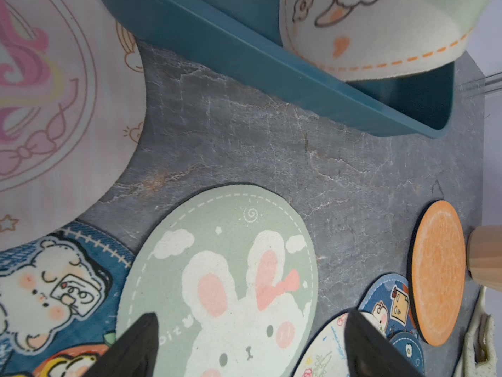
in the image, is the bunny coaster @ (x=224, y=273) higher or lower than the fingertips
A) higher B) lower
A) higher
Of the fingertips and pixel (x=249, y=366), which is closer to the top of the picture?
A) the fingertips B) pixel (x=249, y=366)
A) the fingertips
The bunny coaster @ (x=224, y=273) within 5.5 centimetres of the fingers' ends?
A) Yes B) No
B) No
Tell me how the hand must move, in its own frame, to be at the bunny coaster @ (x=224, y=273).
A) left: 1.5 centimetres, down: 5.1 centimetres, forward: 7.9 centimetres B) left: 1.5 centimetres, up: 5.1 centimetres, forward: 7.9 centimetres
A) left: 1.5 centimetres, down: 5.1 centimetres, forward: 7.9 centimetres
